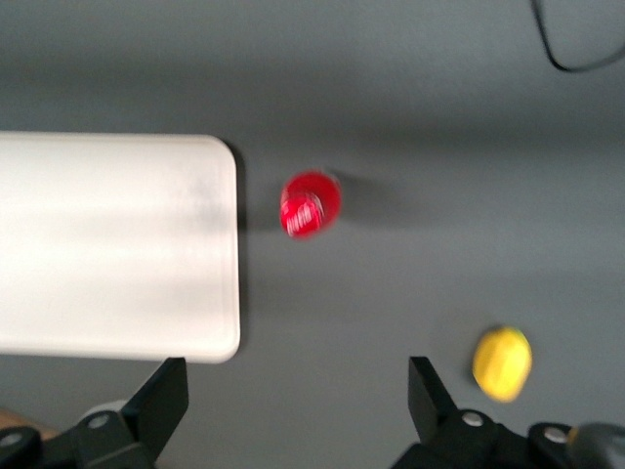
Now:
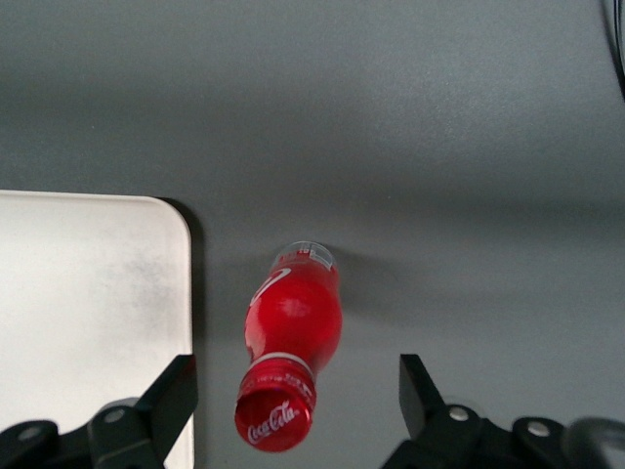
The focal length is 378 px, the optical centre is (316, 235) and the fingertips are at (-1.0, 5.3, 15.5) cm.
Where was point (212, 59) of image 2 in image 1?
[248, 37]
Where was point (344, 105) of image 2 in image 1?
[342, 67]
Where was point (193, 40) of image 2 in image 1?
[235, 24]
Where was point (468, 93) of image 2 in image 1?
[433, 56]
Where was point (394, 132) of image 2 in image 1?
[379, 86]
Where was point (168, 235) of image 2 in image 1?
[220, 166]
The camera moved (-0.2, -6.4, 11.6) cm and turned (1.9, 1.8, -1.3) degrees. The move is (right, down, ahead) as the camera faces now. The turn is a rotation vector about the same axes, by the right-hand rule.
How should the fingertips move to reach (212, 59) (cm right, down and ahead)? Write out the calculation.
Same point in image 1: (248, 37)
Lens distortion: small
With the camera's turn undone = (248, 37) rotated by (-1.9, -1.8, 1.3) degrees = (241, 50)
Shift in x = 241 - 212 = 29 px
Pixels from centre = 241 - 316 = -75 px
Depth = (focal length * move right - pixels from centre * move ahead) / shift = (378 * (-0.2) - (-75) * 11.6) / 29 = (-75.6 - (-870)) / 29 = 794.4 / 29 = 27.4 cm
Right of the camera ≈ -7.7 cm
Down from the camera ≈ -12.9 cm
Offset = (right, down, depth) - fingertips = (-7.7, -12.9, 27.4) - (-1.0, 5.3, 15.5) = (-6.7, -18.2, 11.9) cm
Between the fingers? no
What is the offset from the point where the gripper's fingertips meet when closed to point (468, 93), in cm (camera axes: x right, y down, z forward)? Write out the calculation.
Same point in image 1: (433, 56)
Lens distortion: small
With the camera's turn undone = (433, 56) rotated by (-1.9, -1.8, 1.3) degrees = (422, 75)
Shift in x = 422 - 468 = -46 px
Pixels from centre = 422 - 316 = 106 px
Depth = (focal length * move right - pixels from centre * move ahead) / shift = (378 * (-0.2) - 106 * 11.6) / (-46) = (-75.6 - 1229.6) / (-46) = -1305.2 / (-46) = 28.4 cm
Right of the camera = (x - centre x) * depth / focal length = (468 - 316) * 28.4 / 378 = 11.4 cm
Down from the camera = (y - centre y) * depth / focal length = (93 - 235) * 28.4 / 378 = -10.7 cm
Offset = (right, down, depth) - fingertips = (11.4, -10.7, 28.4) - (-1.0, 5.3, 15.5) = (12.4, -16.0, 12.9) cm
Between the fingers? no
